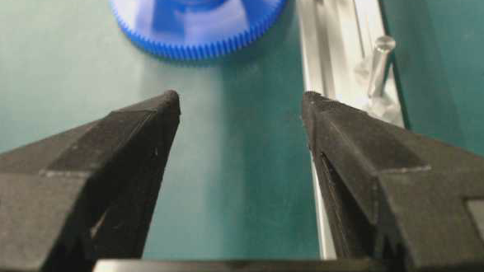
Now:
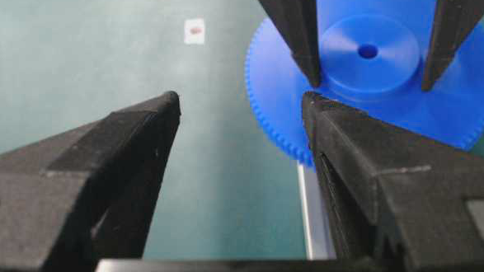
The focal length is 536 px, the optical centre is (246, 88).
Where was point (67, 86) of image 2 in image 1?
[66, 48]
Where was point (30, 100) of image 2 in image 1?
[27, 63]
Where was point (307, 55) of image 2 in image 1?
moved
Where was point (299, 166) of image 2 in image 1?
hidden
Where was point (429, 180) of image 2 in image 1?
on the gripper
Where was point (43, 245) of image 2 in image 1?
on the gripper
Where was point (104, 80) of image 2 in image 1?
[105, 42]
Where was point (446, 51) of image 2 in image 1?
moved
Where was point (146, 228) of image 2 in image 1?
on the gripper
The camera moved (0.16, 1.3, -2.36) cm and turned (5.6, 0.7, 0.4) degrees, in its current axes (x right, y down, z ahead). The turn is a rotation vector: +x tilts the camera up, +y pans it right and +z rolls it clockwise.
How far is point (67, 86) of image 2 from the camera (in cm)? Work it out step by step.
Same point in image 1: (66, 48)
Lens distortion: small
Without the rotation = (66, 48) rotated by (-5.6, -0.7, -0.4) degrees = (59, 102)
Disparity in y = 102 - 86 = 16 px
Pixels from centre = 102 - 88 = 14 px
Depth = (focal length * move down - pixels from centre * move ahead) / disparity = (536 * 1.3 - 14 * (-2.36)) / 16 = (696.8 - (-33.04)) / 16 = 729.84 / 16 = 45.6 cm
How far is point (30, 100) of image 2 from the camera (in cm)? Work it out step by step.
Same point in image 1: (27, 63)
Lens distortion: small
Without the rotation = (27, 63) rotated by (-5.6, -0.7, -0.4) degrees = (19, 117)
Disparity in y = 117 - 100 = 17 px
Pixels from centre = 117 - 88 = 29 px
Depth = (focal length * move down - pixels from centre * move ahead) / disparity = (536 * 1.3 - 29 * (-2.36)) / 17 = (696.8 - (-68.44)) / 17 = 765.24 / 17 = 45.0 cm
